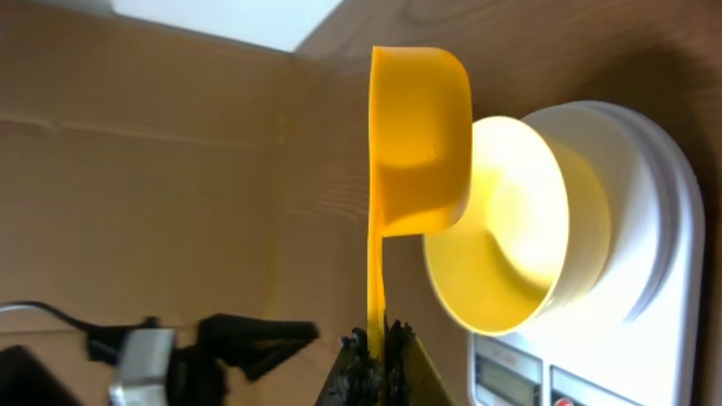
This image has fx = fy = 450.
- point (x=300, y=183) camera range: 0.860 m
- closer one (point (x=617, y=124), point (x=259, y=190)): point (x=617, y=124)
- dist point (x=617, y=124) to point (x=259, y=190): 0.829 m
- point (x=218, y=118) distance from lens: 0.946 m
